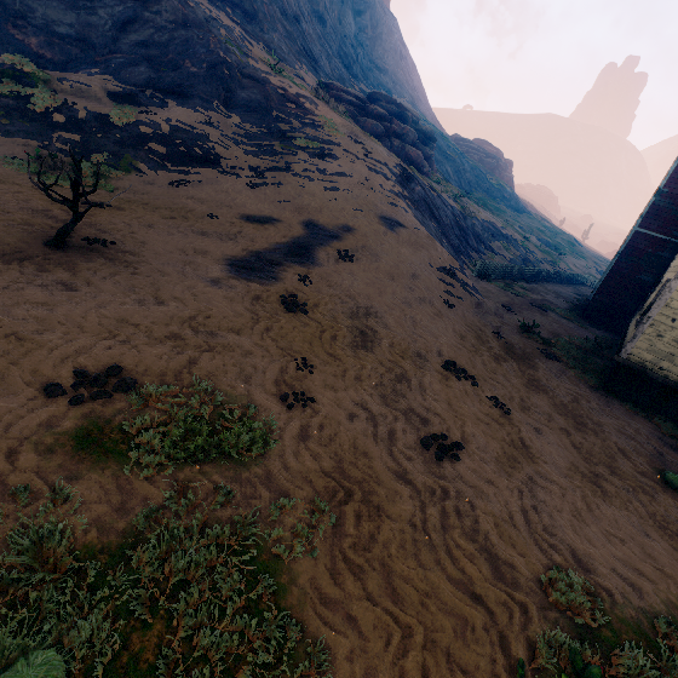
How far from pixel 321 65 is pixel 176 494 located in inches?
1695

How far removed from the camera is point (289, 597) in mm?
3287

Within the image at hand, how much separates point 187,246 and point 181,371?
5.52m

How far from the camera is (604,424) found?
30.0ft

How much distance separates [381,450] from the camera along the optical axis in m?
5.40

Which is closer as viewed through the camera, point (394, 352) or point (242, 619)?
point (242, 619)

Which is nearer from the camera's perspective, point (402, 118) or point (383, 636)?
point (383, 636)

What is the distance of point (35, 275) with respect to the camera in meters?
6.26

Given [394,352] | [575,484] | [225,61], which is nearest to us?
[575,484]

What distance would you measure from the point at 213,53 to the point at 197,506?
24391 mm

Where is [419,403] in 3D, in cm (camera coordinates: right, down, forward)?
(140, 112, 691)

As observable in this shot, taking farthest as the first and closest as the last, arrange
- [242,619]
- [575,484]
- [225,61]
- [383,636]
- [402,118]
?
[402,118] > [225,61] > [575,484] > [383,636] > [242,619]

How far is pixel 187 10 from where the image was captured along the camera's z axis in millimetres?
21272

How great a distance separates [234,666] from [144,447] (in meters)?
2.17

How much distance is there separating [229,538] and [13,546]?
1567mm

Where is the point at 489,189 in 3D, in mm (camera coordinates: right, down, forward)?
(22570, -22556, 58077)

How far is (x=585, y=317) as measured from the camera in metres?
21.4

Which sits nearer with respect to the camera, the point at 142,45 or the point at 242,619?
the point at 242,619

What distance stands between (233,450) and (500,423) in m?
5.22

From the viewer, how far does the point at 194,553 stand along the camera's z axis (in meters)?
3.16

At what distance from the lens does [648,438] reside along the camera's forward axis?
9.32m

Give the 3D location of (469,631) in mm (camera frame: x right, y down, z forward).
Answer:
(1144, 2577, 3604)

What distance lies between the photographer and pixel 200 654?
2649 mm
